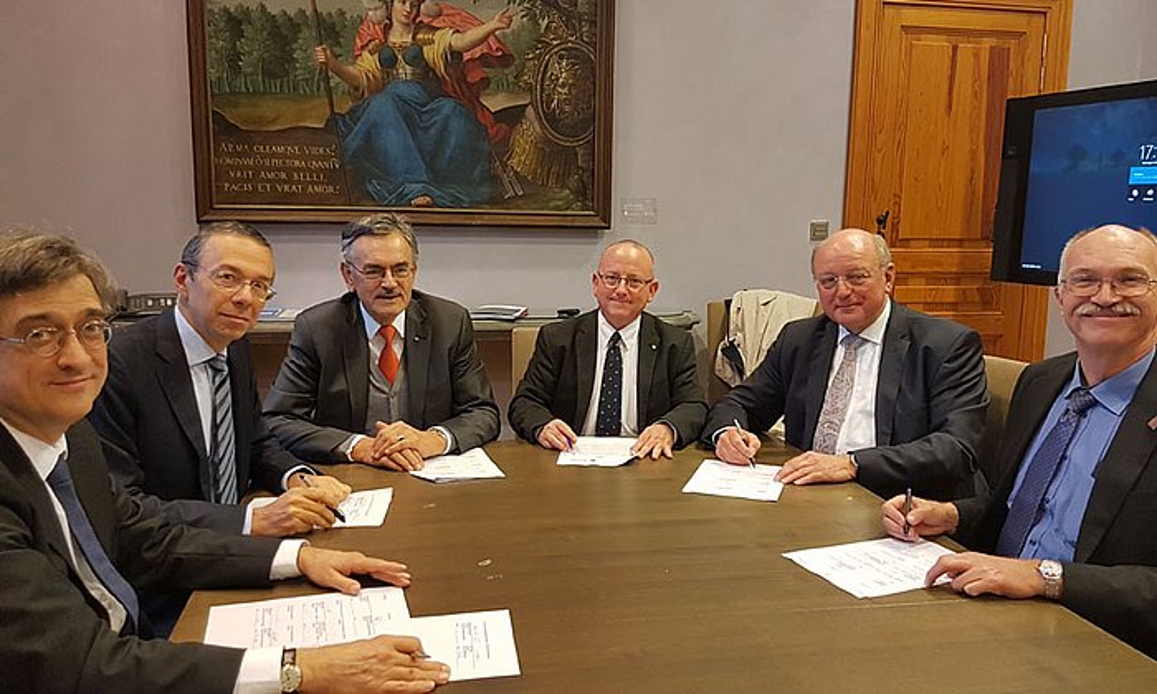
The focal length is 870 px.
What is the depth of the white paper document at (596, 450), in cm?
226.8
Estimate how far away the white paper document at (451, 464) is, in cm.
212.5
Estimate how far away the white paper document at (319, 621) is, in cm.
129.0
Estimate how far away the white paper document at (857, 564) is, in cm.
151.3
